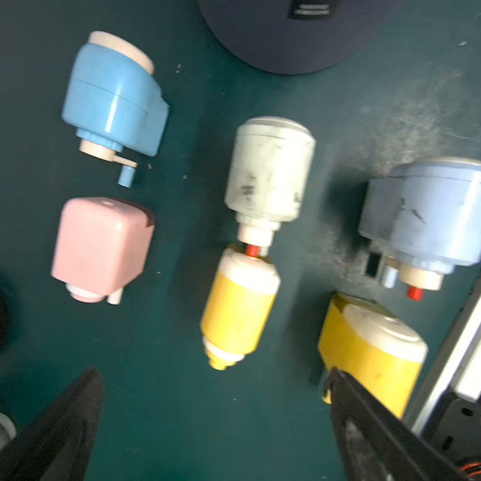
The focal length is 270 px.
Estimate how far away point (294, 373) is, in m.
0.279
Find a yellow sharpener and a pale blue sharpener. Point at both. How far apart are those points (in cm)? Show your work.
Yellow sharpener: at (247, 281), depth: about 19.0 cm
Pale blue sharpener: at (116, 109), depth: about 19.7 cm
Offset in the image plane: about 15.0 cm
Depth offset = 19.7 - 19.0 = 0.7 cm
Distance = sqrt(offset in the image plane^2 + depth offset^2) = sqrt(15.0^2 + 0.7^2) = 15.0 cm
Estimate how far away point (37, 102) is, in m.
0.281
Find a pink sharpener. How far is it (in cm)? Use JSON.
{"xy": [106, 227], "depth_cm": 20.5}
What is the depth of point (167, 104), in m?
0.267
